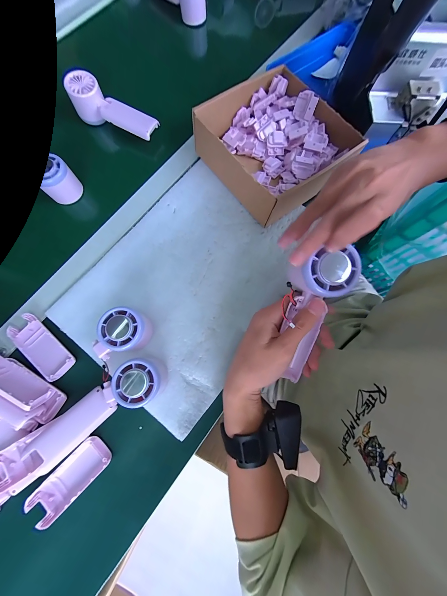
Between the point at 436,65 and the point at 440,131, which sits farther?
the point at 436,65

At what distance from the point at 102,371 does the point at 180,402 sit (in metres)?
0.120

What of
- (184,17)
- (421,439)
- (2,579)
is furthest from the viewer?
(184,17)

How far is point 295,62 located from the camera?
17.46 inches

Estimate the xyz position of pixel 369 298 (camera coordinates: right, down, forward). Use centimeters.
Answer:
(30.5, 0.1, 45.1)

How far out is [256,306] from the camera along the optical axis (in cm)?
33.4

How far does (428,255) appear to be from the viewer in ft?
1.597

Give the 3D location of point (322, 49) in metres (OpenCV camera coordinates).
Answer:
(0.207, -0.521, 0.454)

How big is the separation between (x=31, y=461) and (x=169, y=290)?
10.69 inches

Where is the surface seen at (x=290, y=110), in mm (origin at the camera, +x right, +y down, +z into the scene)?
(120, -333, 384)

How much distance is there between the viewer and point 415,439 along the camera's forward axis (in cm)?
17.0

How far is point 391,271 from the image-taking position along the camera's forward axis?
0.571 m

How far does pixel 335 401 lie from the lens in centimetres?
27.4

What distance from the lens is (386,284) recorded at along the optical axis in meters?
0.654

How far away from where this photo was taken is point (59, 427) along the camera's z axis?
27.8 centimetres

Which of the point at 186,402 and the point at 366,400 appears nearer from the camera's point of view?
the point at 366,400

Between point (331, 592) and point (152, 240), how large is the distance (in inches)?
16.66

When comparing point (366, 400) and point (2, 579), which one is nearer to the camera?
point (366, 400)

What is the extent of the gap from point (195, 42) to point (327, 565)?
0.948 m

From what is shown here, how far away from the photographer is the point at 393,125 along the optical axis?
1.081ft

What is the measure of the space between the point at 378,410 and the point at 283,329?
0.383 ft

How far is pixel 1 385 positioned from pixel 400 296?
0.545 m

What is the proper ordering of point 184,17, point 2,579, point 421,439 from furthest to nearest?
point 184,17 > point 2,579 > point 421,439
